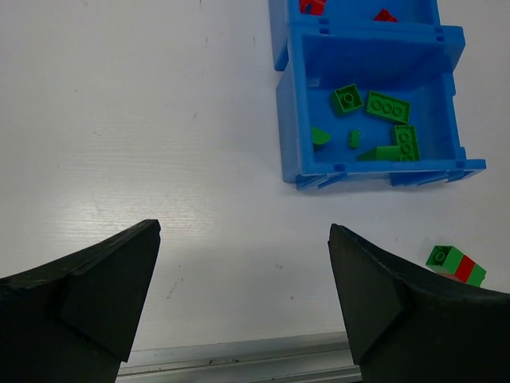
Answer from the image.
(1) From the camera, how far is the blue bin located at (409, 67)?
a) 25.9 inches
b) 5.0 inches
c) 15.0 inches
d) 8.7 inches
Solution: c) 15.0 inches
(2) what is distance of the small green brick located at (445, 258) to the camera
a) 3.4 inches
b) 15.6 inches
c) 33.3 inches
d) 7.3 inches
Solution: b) 15.6 inches
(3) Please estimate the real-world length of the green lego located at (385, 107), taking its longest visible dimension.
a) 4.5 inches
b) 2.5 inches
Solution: b) 2.5 inches
